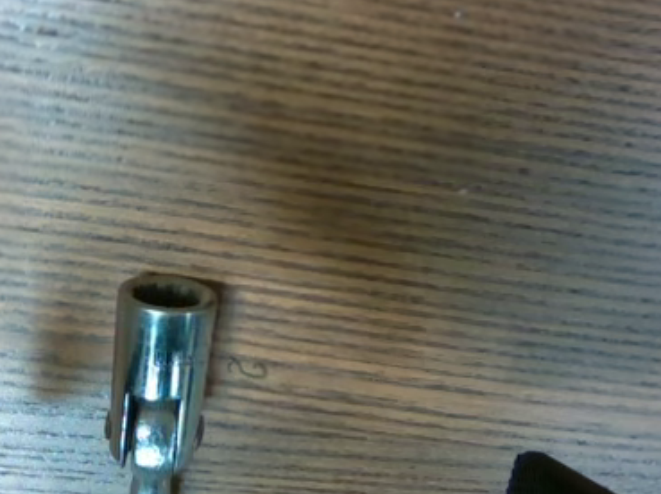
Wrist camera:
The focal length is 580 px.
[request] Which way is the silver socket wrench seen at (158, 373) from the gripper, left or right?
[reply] Left, judging by the image.
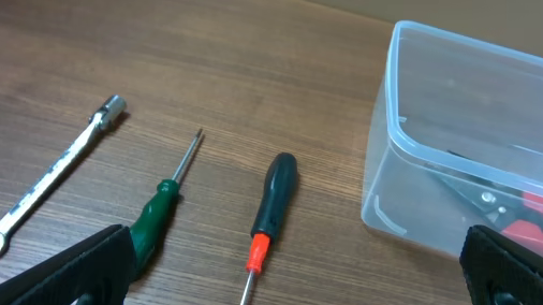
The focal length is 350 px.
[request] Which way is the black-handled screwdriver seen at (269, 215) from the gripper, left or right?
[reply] Left, judging by the image.
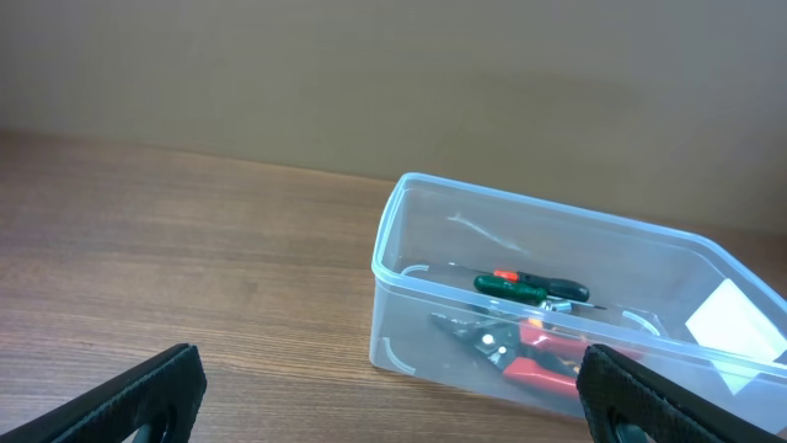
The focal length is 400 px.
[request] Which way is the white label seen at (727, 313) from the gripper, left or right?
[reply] Right, judging by the image.
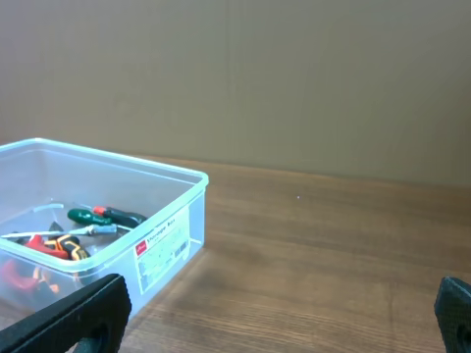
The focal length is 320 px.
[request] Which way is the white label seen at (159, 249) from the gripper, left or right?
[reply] Left, judging by the image.
